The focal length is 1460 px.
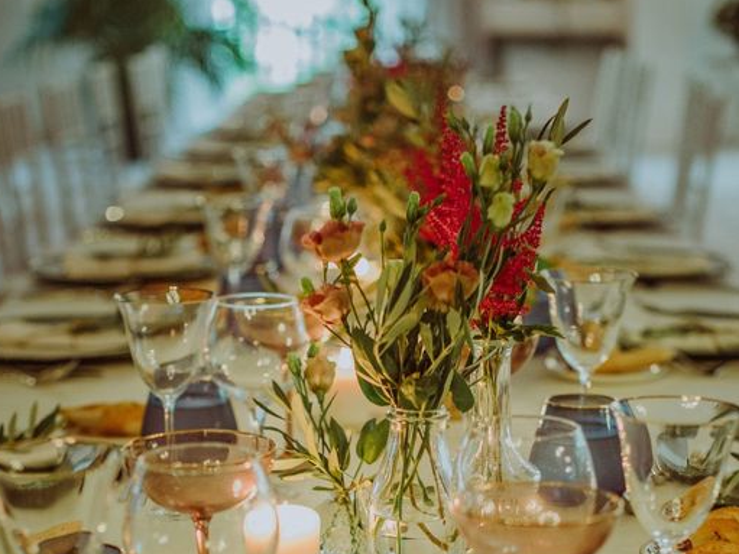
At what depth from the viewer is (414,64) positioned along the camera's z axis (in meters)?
3.45

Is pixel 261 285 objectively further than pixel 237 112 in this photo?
No

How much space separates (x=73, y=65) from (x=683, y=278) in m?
8.43

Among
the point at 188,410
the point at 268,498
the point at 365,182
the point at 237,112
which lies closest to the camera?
the point at 268,498

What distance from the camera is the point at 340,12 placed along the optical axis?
1071 centimetres

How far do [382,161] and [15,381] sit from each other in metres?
0.82

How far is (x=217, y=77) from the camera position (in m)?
9.23

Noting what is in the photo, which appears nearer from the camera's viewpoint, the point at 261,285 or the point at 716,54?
the point at 261,285

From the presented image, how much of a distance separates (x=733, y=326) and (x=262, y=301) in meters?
0.89

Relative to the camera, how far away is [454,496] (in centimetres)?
95

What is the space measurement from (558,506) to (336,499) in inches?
12.2

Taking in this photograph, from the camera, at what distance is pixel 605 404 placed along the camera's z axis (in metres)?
1.37

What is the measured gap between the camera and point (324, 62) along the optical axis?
35.3 feet

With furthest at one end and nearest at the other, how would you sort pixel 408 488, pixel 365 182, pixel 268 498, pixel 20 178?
pixel 20 178, pixel 365 182, pixel 408 488, pixel 268 498

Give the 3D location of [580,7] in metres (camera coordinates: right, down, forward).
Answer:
(1.56, -1.99, 10.81)

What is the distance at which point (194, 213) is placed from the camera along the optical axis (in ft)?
10.8

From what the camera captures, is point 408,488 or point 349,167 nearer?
point 408,488

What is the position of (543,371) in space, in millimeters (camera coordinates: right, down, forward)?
(234, 127, 1967)

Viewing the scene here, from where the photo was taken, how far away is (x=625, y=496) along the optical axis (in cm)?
138

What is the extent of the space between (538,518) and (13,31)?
30.7ft

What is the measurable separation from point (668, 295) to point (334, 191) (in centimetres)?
147

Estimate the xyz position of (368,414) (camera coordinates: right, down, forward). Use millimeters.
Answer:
(-2, 146, 1546)

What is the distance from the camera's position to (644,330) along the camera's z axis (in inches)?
82.5
